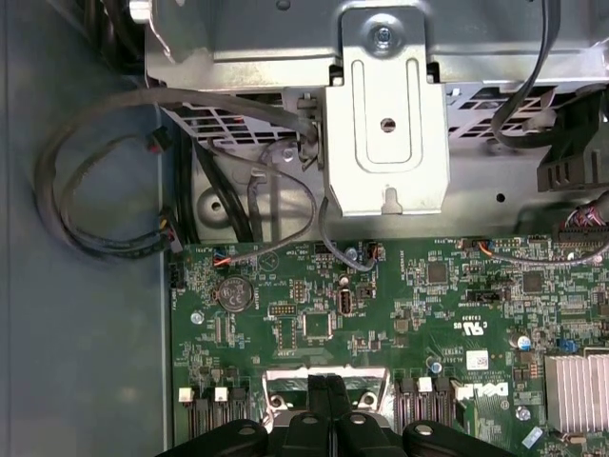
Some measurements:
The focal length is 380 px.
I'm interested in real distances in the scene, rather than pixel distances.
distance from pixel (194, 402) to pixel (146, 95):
16.9 centimeters
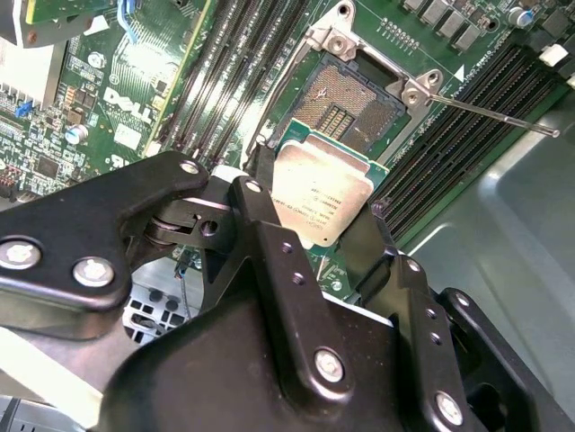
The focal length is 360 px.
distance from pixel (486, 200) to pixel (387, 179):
5.6 centimeters
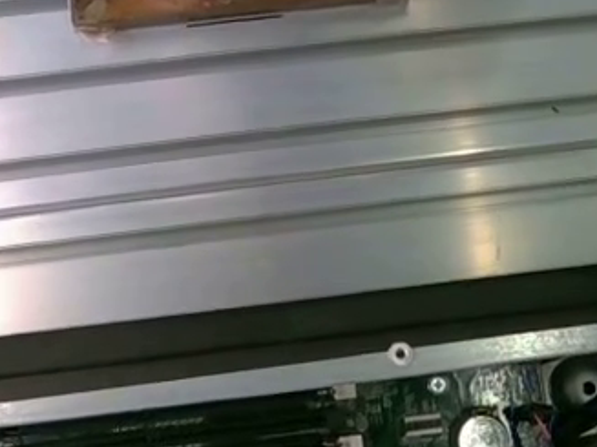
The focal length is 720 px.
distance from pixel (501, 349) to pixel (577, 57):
25.0 centimeters
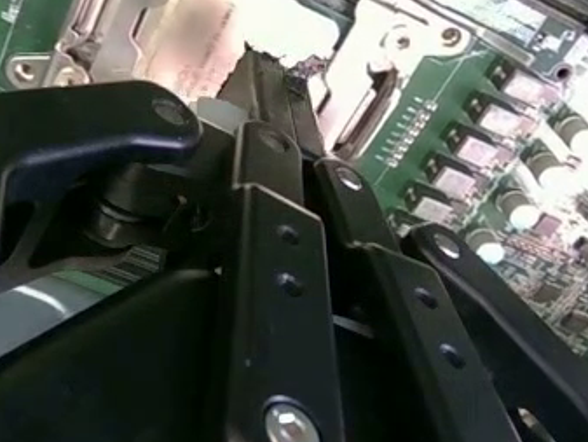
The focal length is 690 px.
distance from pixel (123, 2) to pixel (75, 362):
11.0 centimeters
